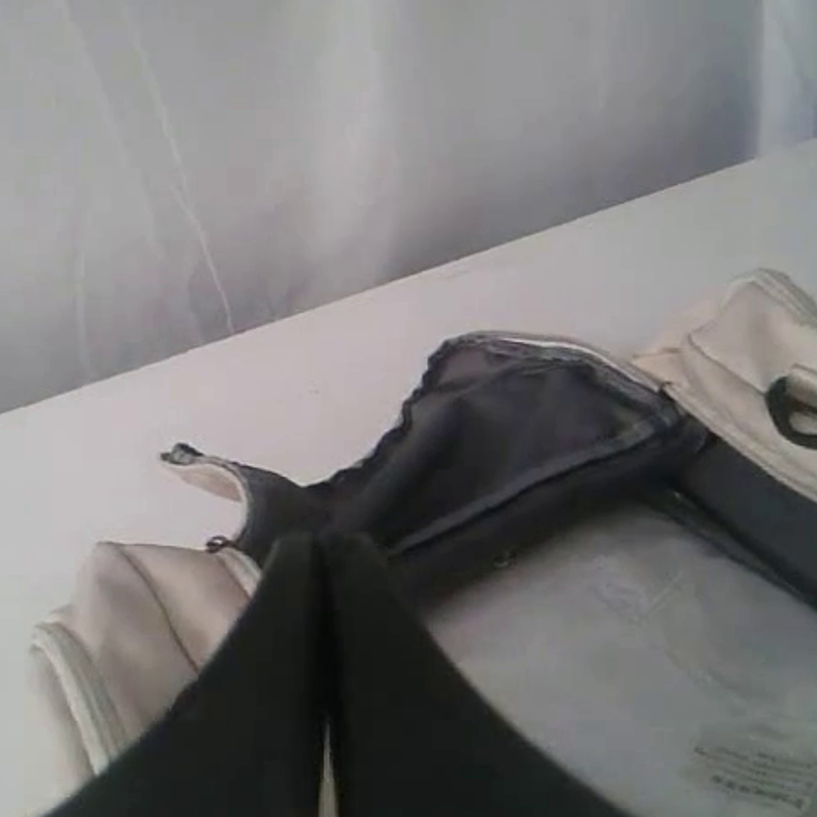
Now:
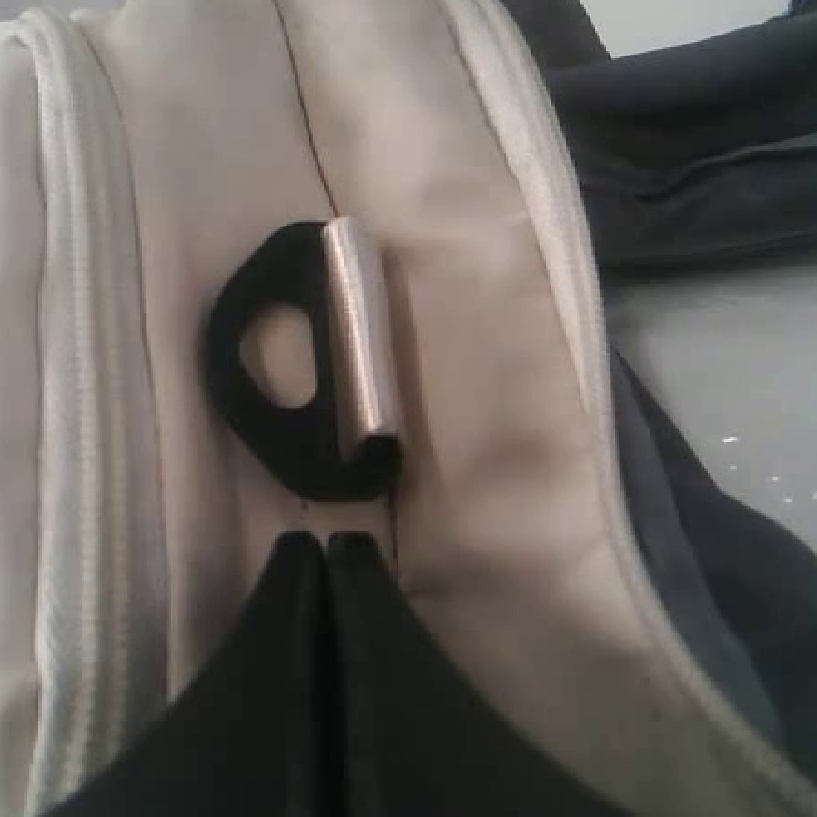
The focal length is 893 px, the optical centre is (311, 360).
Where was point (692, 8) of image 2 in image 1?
[361, 347]
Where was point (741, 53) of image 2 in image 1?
[383, 490]
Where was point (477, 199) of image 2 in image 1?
hidden
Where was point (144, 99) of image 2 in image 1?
[112, 711]
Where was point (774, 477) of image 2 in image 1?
hidden
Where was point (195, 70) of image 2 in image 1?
[126, 676]
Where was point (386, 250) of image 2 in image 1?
hidden
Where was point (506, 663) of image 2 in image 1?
out of view
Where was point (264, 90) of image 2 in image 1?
[158, 667]
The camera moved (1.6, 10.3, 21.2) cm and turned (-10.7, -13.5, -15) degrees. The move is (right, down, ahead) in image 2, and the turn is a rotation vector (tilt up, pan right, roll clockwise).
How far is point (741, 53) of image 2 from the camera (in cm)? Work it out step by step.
Match in image 1: (383, 490)
Lens distortion: small
With the camera's turn undone = (383, 490) rotated by (10.7, 13.5, 15) degrees = (583, 368)
Shift in y = 368 - 53 = 315 px
Pixels from centre = 368 - 360 = 8 px
Depth = (focal length · move down - pixels from centre · move ahead) / shift = (893 · 10.3 - 8 · 21.2) / 315 = (9197.9 - 169.6) / 315 = 9028.3 / 315 = 28.7 cm
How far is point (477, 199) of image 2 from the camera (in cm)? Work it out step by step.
Match in image 1: hidden, so can't triangulate
Depth ≈ 16.7 cm
